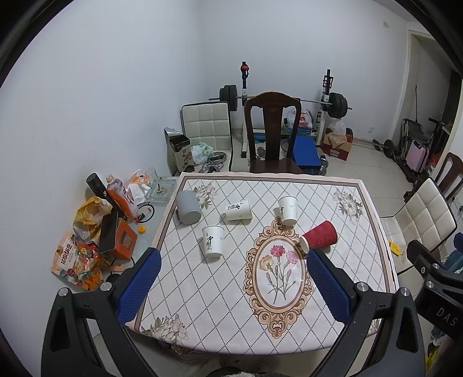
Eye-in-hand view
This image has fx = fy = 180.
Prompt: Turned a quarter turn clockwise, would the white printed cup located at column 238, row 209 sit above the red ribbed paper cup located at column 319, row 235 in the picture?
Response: yes

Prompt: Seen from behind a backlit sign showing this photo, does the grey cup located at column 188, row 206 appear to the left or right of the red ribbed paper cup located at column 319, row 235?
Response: right

